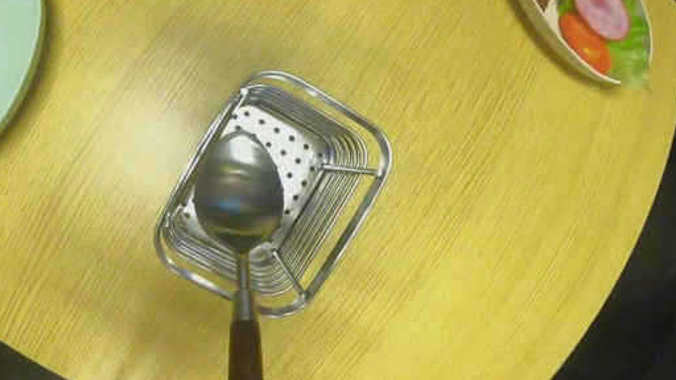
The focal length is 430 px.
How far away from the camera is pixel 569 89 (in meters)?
0.334

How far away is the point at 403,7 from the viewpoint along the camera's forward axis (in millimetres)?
294

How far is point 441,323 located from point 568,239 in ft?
0.465

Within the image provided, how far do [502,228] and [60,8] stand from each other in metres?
0.372

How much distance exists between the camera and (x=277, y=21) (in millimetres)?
272

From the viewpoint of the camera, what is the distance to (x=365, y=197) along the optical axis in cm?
28.8

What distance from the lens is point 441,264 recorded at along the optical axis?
304 millimetres

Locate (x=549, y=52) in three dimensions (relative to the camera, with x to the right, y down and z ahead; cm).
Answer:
(19.0, -13.8, 32.9)

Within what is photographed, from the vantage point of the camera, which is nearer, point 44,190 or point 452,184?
point 44,190

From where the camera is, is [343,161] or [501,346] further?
[501,346]

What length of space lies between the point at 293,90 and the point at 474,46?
0.150 m

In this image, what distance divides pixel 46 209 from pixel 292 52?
203 millimetres

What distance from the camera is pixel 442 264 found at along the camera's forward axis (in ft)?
0.999

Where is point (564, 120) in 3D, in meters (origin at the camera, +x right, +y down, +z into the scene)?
(0.196, -0.070, 0.332)

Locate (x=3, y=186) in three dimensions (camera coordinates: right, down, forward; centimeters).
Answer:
(-22.2, -0.7, 22.8)

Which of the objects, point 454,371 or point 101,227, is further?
point 454,371

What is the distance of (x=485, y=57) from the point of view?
0.311 metres

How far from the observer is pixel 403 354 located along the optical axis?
0.300 metres

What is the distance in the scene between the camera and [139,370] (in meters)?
0.252

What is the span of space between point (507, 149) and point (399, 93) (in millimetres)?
99

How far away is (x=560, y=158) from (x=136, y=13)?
13.58 inches
